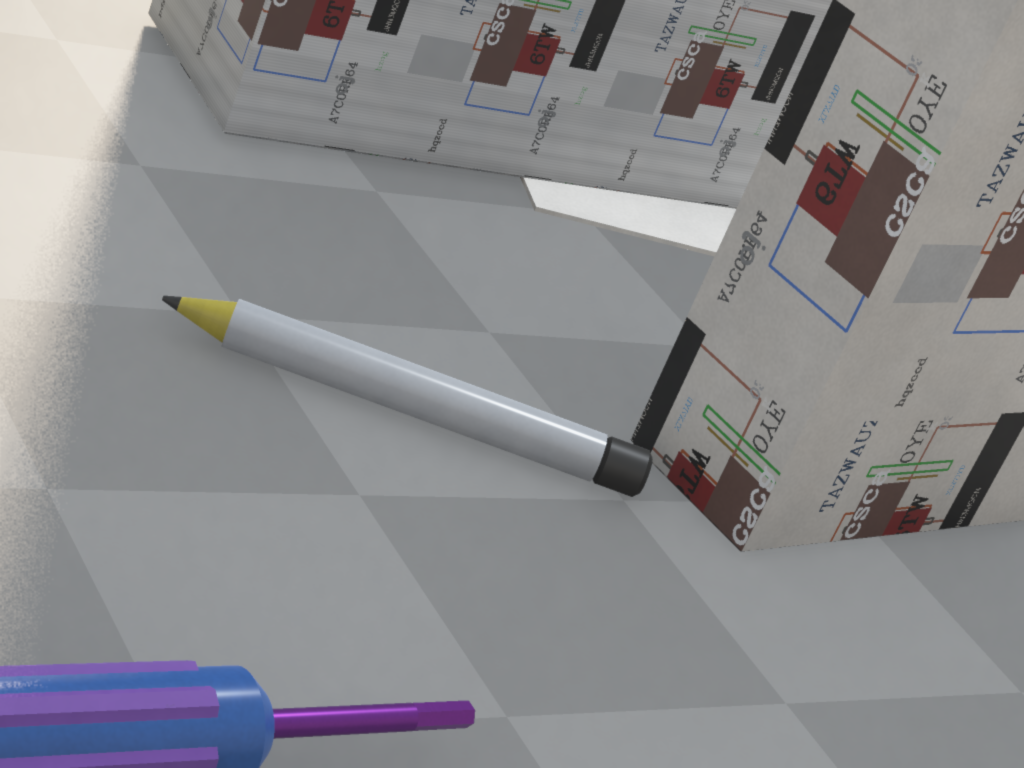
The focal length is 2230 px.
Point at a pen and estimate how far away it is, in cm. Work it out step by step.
Position in the image: (420, 392)
Edges: (163, 298), (647, 476)
Size in pixels = √((647 − 163)² + (476 − 298)²) = 516 px
Physical size ≈ 9.4 cm
Distance = focal length × physical size ÷ size in pixels = 2230 × 9.4 ÷ 516 = 40.6 cm
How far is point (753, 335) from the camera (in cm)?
40.9
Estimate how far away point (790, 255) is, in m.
0.402
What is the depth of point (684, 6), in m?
0.518
